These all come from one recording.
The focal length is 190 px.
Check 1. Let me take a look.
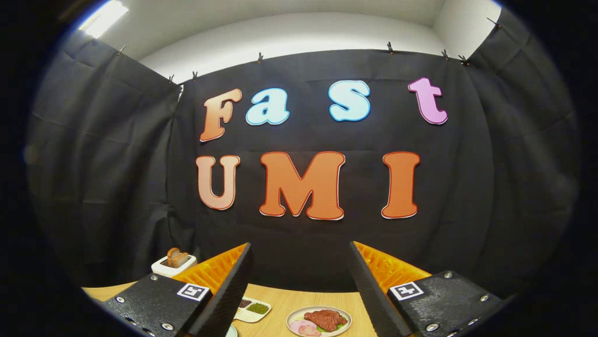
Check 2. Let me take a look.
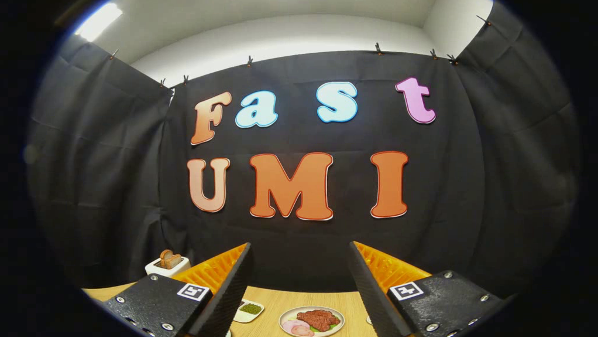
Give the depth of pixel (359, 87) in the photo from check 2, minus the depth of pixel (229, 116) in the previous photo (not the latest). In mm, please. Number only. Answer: -158
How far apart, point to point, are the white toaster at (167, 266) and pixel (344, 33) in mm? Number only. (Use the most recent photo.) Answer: 1606
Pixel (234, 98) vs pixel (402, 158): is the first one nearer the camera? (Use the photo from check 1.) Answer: No
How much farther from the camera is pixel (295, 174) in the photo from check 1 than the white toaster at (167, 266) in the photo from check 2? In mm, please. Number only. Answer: 316
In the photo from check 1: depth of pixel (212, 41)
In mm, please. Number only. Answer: 1152
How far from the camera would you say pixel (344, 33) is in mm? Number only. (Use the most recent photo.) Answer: 883
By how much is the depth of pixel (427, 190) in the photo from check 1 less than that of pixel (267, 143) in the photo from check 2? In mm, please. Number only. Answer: 185
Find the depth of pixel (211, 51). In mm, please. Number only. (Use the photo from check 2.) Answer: 1100
